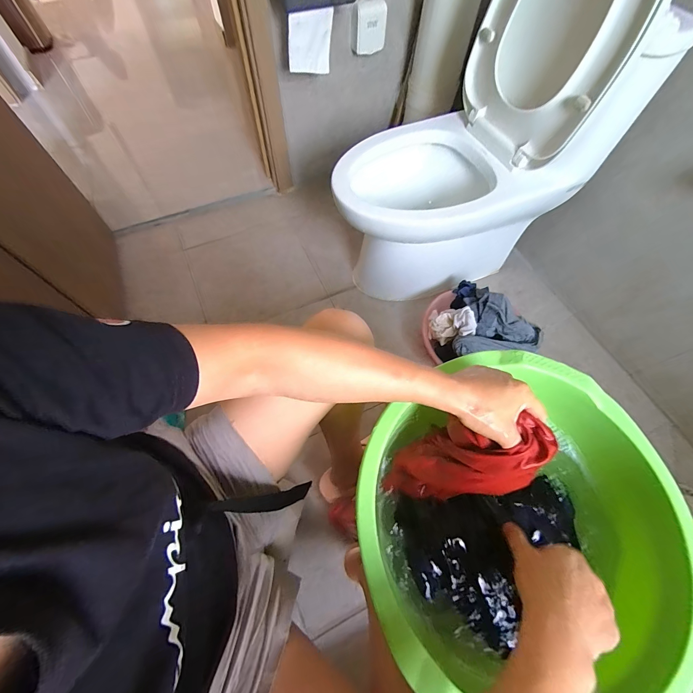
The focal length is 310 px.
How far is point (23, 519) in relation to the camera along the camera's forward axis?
0.16 metres

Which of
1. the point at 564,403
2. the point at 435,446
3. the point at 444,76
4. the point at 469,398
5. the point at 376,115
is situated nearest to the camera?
the point at 469,398

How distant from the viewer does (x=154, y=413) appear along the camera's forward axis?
221 millimetres

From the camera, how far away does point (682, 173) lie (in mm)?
702

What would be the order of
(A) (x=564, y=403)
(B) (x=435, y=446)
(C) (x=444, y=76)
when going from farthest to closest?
1. (C) (x=444, y=76)
2. (A) (x=564, y=403)
3. (B) (x=435, y=446)

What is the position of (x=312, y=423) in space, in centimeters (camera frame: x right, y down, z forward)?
(-5.0, 11.1, 45.4)

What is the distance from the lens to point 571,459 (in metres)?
0.47

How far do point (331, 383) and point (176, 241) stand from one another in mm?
1106

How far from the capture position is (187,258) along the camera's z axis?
44.24 inches

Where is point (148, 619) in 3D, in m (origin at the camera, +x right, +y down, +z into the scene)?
(-0.138, 0.190, 0.218)

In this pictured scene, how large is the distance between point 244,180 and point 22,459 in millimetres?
1455

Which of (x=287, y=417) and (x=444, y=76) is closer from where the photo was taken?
(x=287, y=417)

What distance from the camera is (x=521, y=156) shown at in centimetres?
75.4

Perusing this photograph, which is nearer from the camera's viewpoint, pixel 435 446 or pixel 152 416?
pixel 152 416

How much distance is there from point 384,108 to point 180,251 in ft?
3.04

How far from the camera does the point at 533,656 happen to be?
0.23m

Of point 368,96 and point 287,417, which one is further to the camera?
point 368,96

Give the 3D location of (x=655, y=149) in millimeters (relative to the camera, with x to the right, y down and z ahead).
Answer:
(698, -446, 708)

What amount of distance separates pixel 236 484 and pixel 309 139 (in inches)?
50.01

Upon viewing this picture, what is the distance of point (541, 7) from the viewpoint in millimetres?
662

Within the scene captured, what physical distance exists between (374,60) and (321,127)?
0.27 meters

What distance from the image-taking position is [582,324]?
990mm

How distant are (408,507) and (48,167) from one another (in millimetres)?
1418
